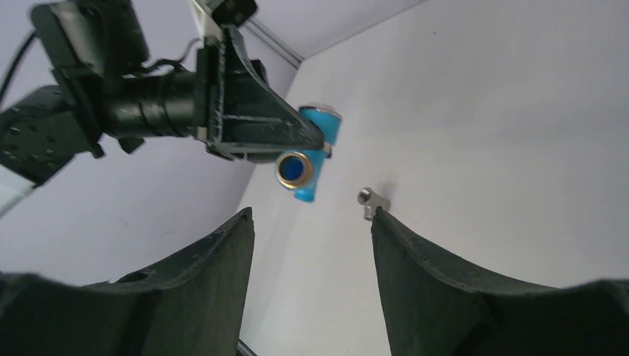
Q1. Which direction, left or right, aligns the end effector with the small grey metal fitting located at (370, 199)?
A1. right

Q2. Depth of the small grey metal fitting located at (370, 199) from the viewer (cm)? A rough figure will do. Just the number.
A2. 43

